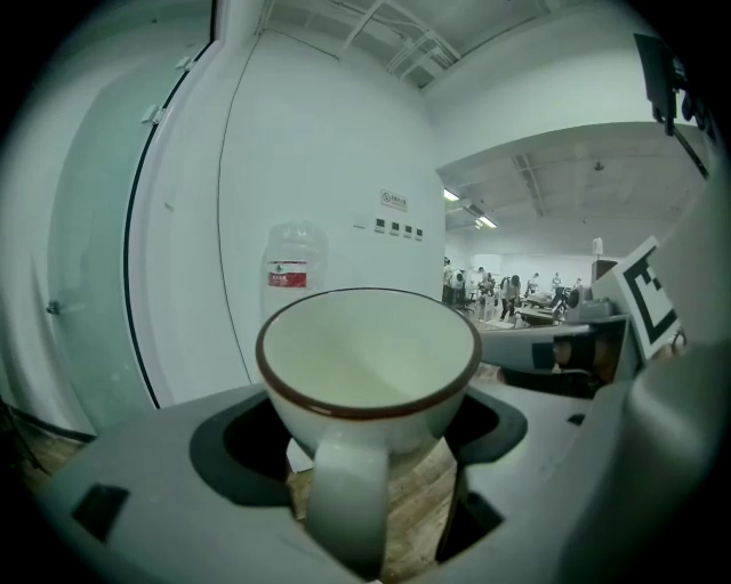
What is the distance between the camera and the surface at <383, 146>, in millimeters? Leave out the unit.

1050

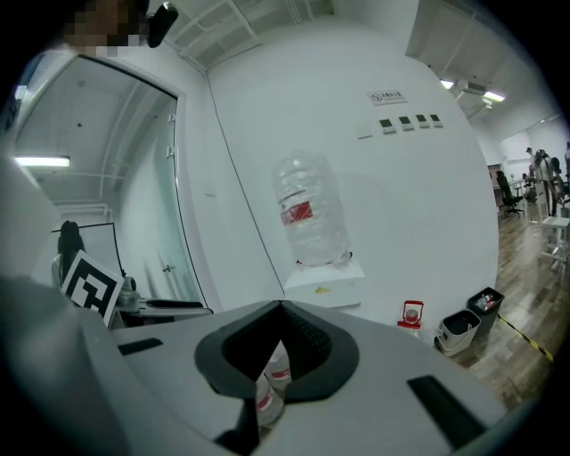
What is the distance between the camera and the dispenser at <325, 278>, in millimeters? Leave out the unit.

453

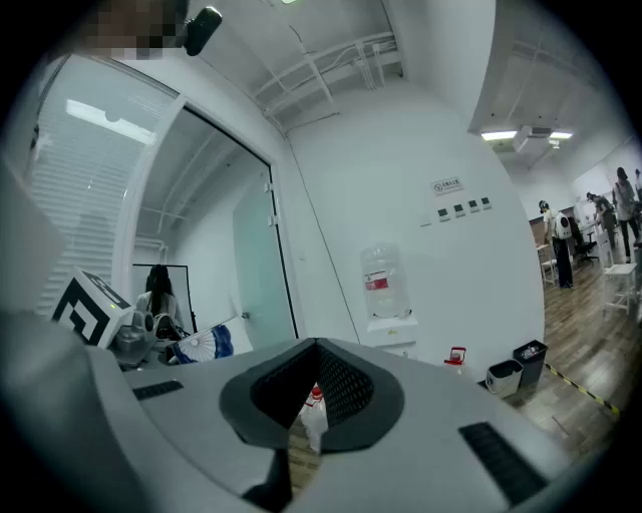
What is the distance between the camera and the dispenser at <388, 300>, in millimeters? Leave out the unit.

833

